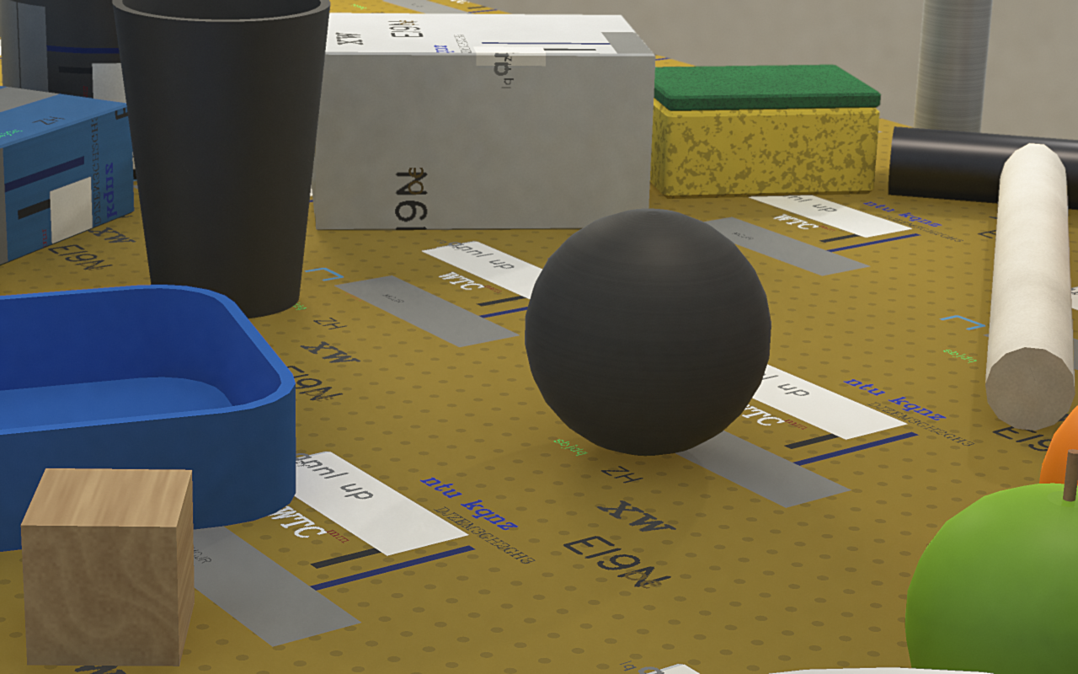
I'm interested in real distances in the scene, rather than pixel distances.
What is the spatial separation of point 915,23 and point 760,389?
3.100 meters

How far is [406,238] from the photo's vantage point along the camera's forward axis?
82.2cm

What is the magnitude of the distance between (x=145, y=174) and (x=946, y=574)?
1.148 feet

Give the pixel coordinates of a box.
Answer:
(482, 122)

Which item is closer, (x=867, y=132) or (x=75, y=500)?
(x=75, y=500)

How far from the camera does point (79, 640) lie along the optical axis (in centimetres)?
49.2

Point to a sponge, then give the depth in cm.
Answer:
(762, 131), 88.2 cm

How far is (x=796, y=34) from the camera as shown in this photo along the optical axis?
3.757 m

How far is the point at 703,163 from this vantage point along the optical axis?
88.1cm

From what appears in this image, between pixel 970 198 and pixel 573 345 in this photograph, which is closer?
pixel 573 345

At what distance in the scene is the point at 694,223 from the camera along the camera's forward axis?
0.606 metres

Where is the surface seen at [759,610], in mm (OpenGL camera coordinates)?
(51, -64, -531)

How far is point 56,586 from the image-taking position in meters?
0.488

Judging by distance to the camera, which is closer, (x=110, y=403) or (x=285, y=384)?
(x=285, y=384)

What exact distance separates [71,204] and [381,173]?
110mm

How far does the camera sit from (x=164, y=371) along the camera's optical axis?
663 mm

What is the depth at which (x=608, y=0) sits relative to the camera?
3850mm

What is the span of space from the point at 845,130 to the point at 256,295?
0.898ft

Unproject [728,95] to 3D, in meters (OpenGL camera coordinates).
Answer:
(0.072, 0.092, -0.875)
